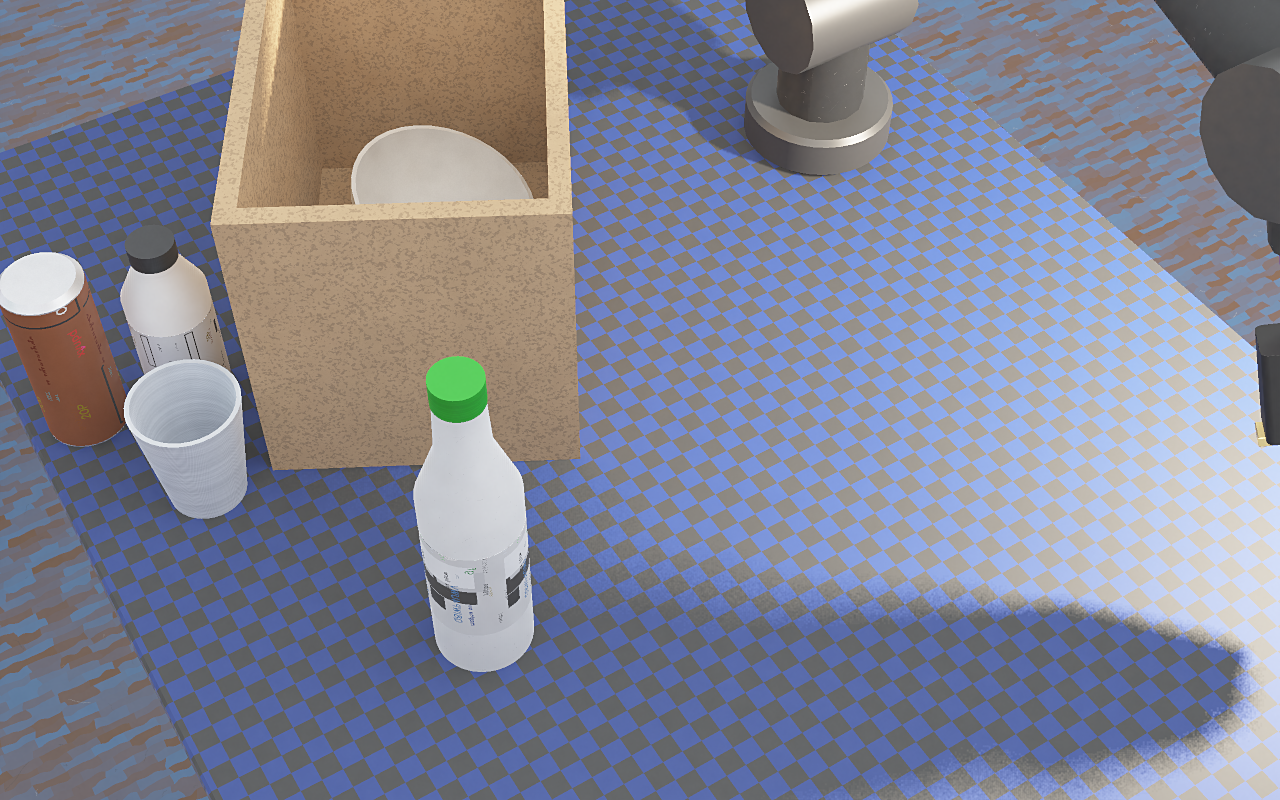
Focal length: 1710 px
Prompt: depth from camera for the bottle at (168,303)
(Unit: millimetres)
Response: 1060mm

Prompt: What's the distance to the can at (63,348) from the camera position in millimetres?
Response: 1049mm

Prompt: Quick one: depth of the cup at (188,416) in millimetres?
Response: 1086mm

Prompt: Tell me the distance between the camera and the surface at (756,102). (Unit: millimetres)
Response: 1300mm

Prompt: What's the distance from my viewpoint to the surface at (737,531) in millimetres?
Response: 1083mm

